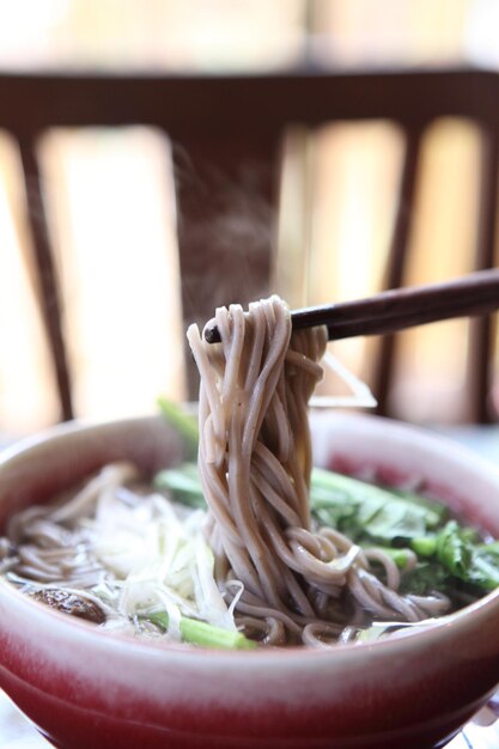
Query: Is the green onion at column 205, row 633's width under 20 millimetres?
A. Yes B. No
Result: A. Yes
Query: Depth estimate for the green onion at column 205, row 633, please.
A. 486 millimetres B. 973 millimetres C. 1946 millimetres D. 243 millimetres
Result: A. 486 millimetres
